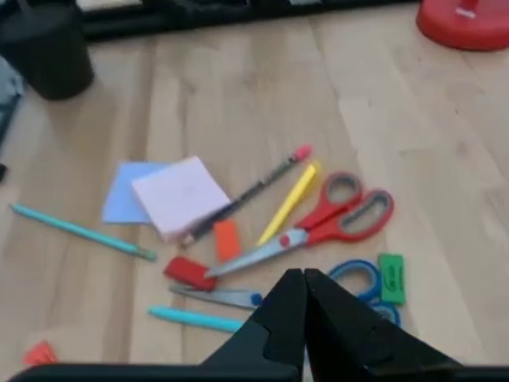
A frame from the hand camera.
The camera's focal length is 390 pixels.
1. Would moving the red block eraser at (183, 269) a bit to the left, as the camera sees it, bring it sideways closer to the blue scissors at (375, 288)?
[a] yes [b] no
b
2. A curtain is lowered over the photo from its top edge. Which of the blue scissors or the orange block eraser at (226, 227) gets covered first?
[a] the blue scissors [b] the orange block eraser
b
3. Which way should I push the red block eraser at (183, 269) to get it farther from the blue scissors: right or left, from the camera's view?
[a] right [b] left
b
4. Camera's-eye view: which sideways move, left or right, would risk hitting the orange block eraser at (226, 227)?
[a] right [b] left
b
